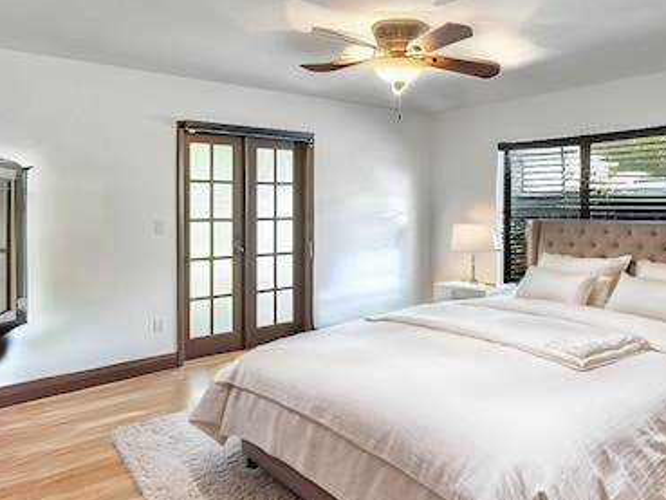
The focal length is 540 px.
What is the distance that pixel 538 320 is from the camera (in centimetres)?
319

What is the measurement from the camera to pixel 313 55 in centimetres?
374

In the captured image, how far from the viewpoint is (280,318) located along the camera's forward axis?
542 cm

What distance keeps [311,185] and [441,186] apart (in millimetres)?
1600

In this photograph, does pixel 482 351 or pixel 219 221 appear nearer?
pixel 482 351

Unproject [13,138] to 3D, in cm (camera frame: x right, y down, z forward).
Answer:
(-218, -79, 393)

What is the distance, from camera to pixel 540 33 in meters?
3.10

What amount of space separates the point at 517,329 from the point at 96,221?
125 inches

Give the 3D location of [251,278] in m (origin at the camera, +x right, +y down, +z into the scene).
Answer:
(-0.73, 0.25, 5.19)

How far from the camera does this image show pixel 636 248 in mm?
4030

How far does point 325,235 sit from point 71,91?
98.4 inches

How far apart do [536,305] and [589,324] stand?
53cm

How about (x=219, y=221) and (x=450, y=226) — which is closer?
(x=219, y=221)

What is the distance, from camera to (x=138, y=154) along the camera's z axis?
14.5 feet

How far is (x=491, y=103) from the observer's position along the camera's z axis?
5.31m

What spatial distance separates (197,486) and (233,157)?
9.70 ft

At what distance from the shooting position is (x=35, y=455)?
3.24m

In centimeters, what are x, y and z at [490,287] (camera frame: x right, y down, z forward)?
(150, 35, 506)

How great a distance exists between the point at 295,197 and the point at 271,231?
422 mm

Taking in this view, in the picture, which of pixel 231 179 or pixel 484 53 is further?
pixel 231 179

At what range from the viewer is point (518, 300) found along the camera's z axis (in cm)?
387

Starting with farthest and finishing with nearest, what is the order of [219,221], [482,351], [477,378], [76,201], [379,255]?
[379,255]
[219,221]
[76,201]
[482,351]
[477,378]

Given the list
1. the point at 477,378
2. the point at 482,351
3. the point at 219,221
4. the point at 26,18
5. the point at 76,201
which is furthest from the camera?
the point at 219,221
